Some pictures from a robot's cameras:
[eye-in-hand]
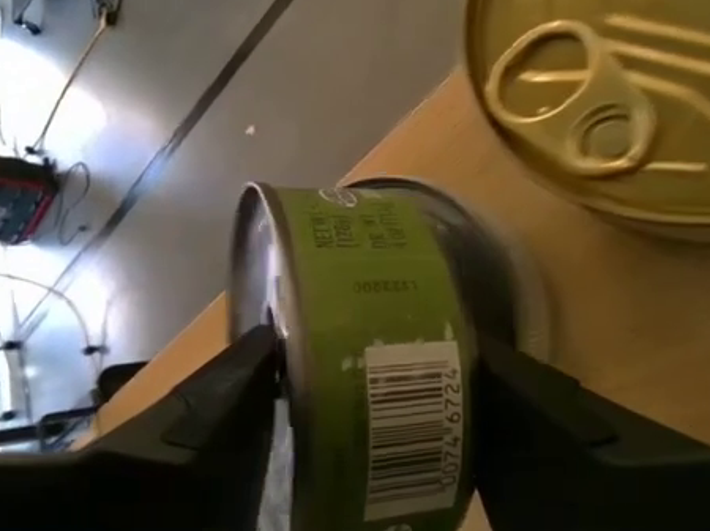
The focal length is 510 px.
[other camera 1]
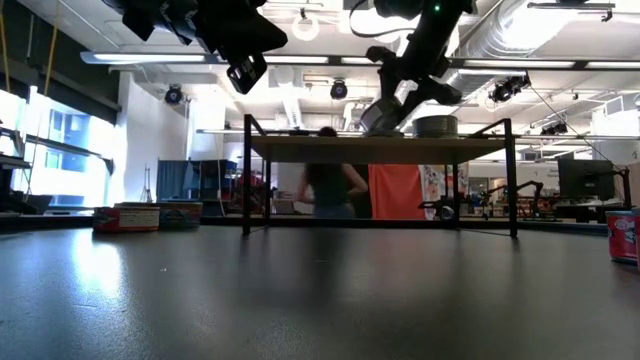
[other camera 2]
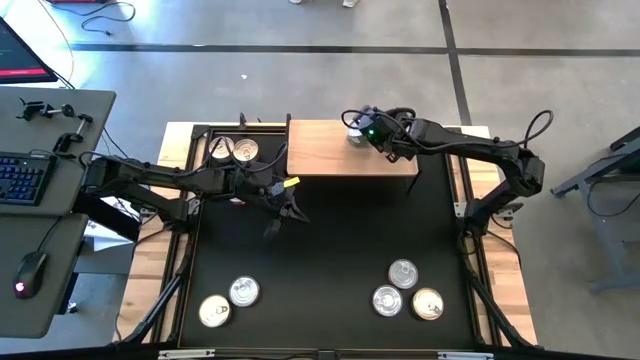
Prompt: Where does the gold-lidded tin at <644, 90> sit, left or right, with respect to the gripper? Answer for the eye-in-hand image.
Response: Right.

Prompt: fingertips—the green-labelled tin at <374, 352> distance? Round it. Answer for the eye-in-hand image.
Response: 3 cm.

